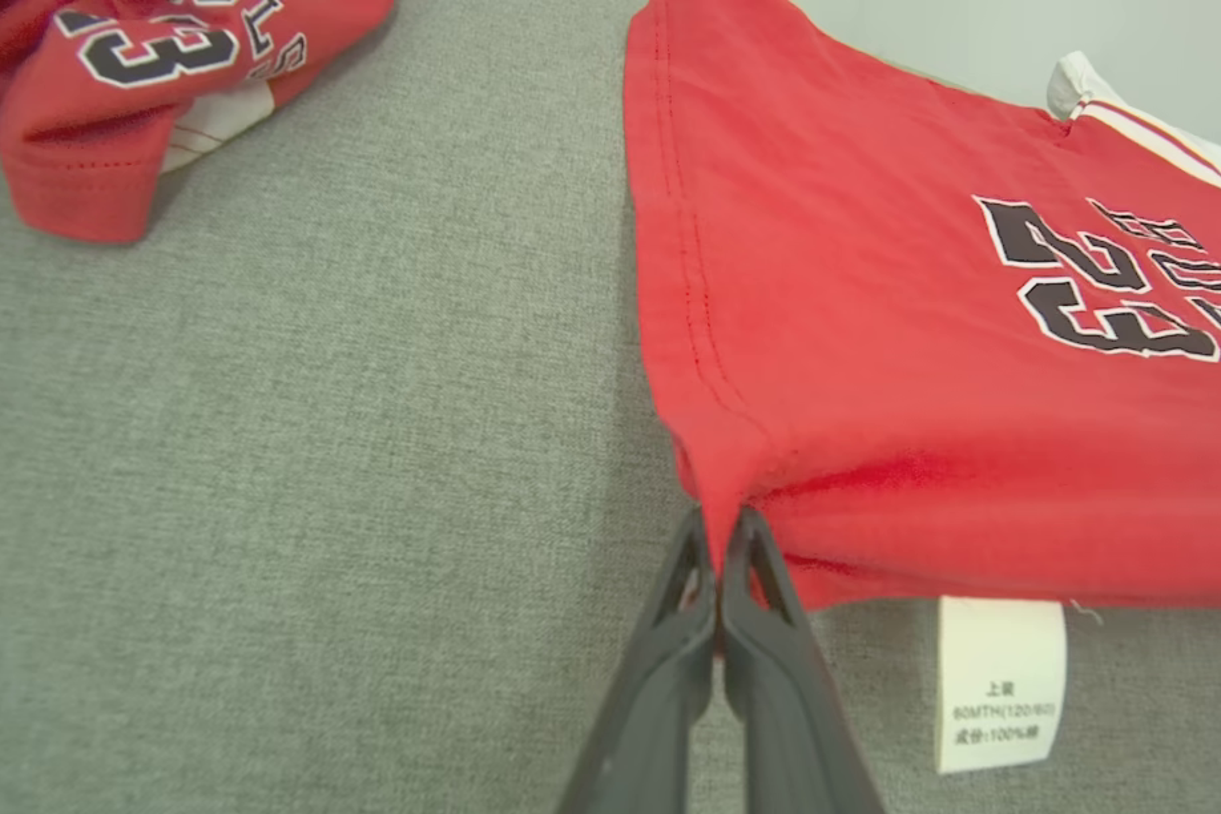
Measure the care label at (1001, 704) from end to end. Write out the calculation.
Actual span ~ 3.0 cm
Endpoints: (1000, 768), (1003, 600)
Span in pixels = sqrt((1003 - 1000)**2 + (768 - 600)**2) = 168 px
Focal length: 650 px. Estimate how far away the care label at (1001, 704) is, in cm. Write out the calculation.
Distance from the camera = focal length * actual span / span in pixels = 650 * 3.0 / 168 = 11.6 cm
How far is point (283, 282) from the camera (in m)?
0.156
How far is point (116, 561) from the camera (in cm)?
12.1
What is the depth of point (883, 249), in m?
0.213
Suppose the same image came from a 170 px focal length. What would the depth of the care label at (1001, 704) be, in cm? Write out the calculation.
Distance from the camera = focal length * actual span / span in pixels = 170 * 3.0 / 168 = 3.0 cm
